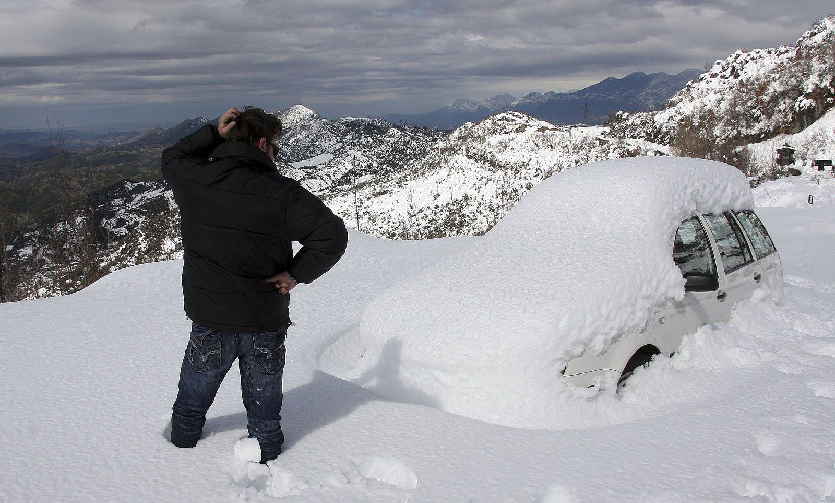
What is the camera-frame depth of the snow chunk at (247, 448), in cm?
244.7
